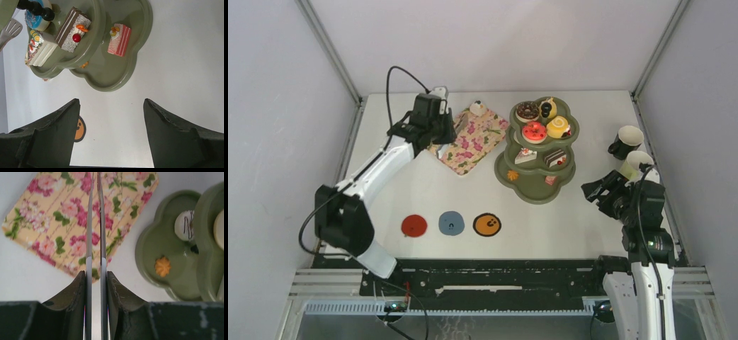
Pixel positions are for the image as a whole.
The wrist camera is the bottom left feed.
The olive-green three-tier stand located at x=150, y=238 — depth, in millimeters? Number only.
356

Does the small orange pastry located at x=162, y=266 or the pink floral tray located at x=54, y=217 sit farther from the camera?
small orange pastry

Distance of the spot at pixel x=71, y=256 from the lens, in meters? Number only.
0.307

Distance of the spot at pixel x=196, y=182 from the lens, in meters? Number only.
0.396

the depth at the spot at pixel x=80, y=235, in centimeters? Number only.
31.0

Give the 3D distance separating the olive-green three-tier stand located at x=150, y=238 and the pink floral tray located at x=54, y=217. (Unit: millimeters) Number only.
217

